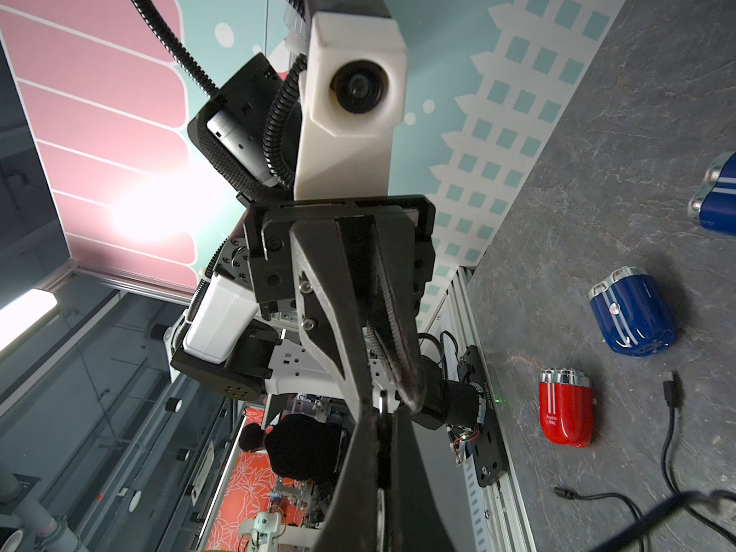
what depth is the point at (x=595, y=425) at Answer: 30.1 cm.
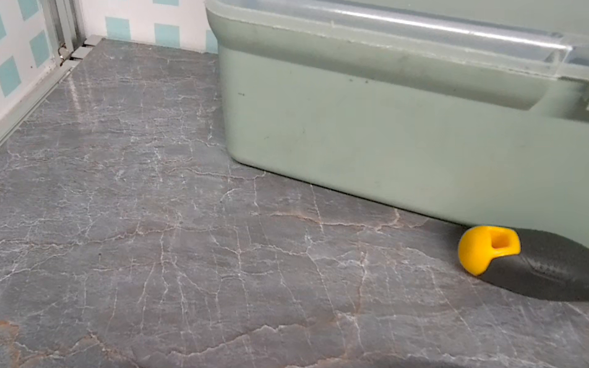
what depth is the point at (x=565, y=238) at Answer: 25.0 cm.
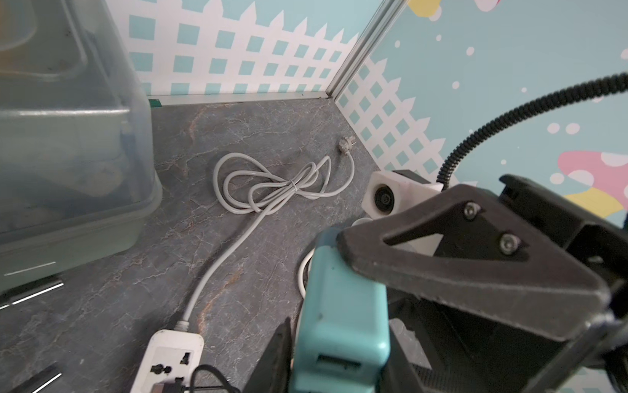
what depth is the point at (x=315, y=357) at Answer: 7.4 cm.
